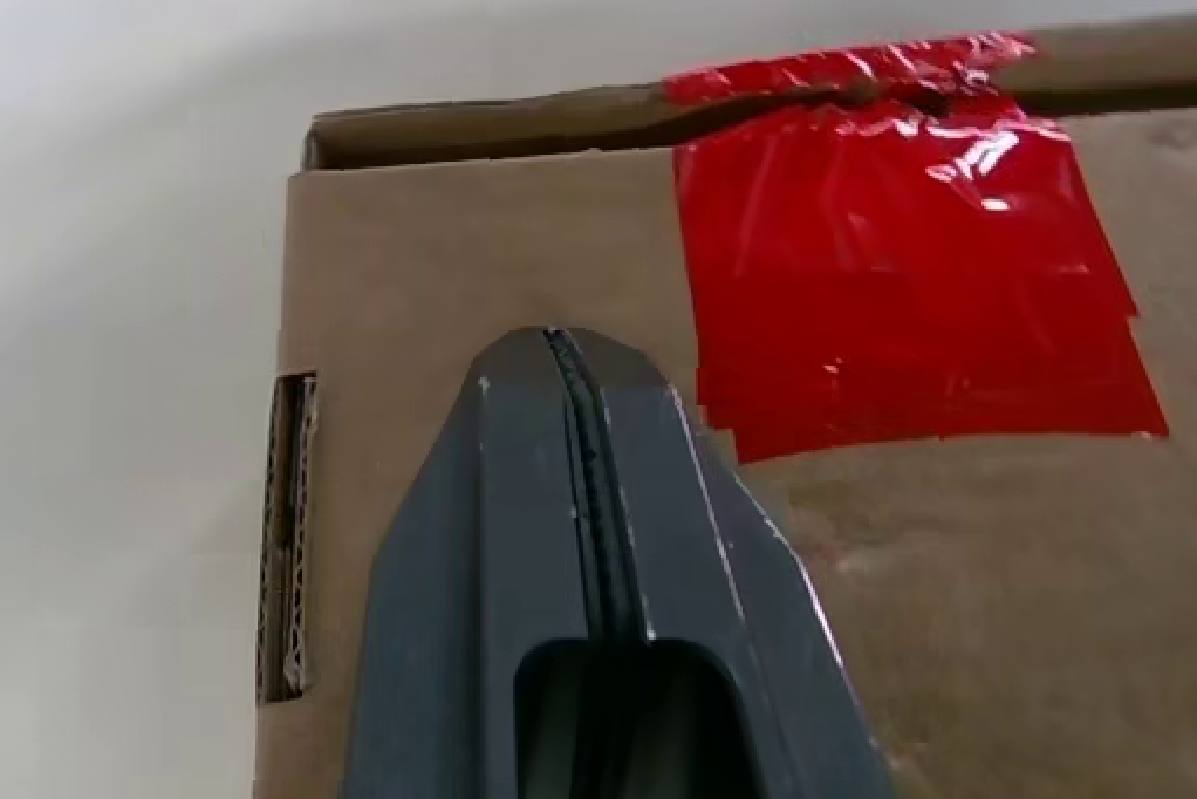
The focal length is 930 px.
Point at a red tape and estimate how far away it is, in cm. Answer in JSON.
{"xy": [903, 270], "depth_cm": 10.0}
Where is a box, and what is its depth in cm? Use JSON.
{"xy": [1029, 591], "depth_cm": 8.4}
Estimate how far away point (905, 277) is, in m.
0.100
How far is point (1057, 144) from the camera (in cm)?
10.4
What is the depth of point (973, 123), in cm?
10.7
